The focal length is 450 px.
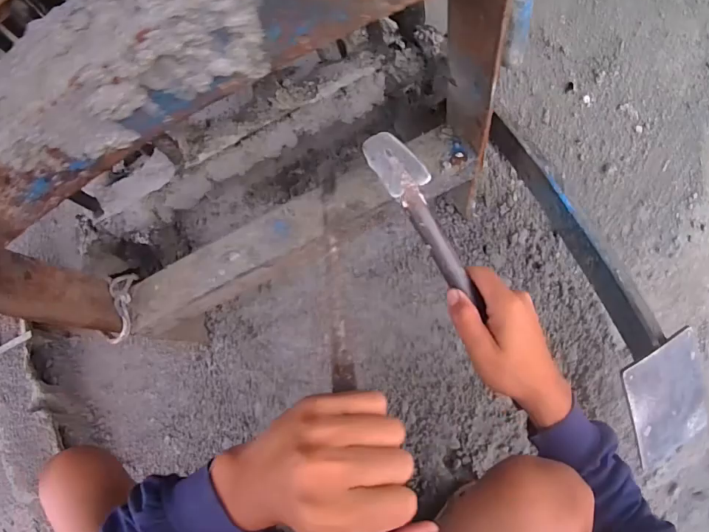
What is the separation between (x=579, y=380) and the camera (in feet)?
1.909

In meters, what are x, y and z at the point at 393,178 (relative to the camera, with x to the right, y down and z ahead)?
(0.028, -0.061, 0.313)

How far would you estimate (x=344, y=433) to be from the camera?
0.700ft

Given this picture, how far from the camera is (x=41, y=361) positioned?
2.285 ft

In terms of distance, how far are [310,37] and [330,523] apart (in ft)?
0.743

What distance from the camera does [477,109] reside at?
36.1cm

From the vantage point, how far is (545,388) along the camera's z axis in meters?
0.334

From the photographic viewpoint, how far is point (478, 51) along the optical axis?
0.291m

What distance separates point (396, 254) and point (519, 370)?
34.0 cm

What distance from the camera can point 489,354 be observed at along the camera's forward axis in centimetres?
34.0

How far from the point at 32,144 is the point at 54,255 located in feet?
2.714

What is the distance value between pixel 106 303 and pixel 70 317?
2.59 inches

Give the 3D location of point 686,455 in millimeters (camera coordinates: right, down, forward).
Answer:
(528, 317, 531)

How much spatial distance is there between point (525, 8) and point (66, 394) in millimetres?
967

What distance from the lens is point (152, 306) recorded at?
1.498ft

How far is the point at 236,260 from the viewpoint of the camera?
45.1 cm

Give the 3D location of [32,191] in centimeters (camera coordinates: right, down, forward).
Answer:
(-16.5, -3.5, 18.6)
